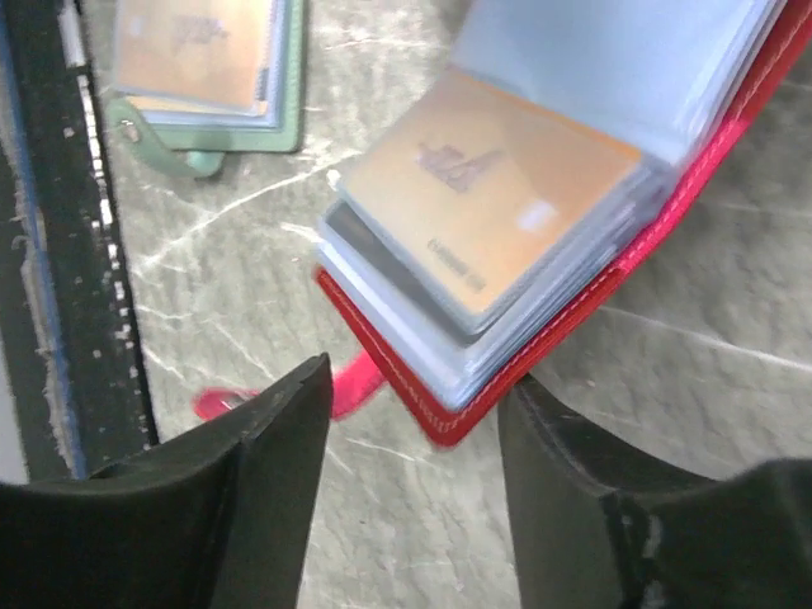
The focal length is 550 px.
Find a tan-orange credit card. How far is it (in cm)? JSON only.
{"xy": [484, 174], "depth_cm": 14.6}
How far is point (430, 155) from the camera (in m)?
0.16
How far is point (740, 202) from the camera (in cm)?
15.9
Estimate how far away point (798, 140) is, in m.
0.15
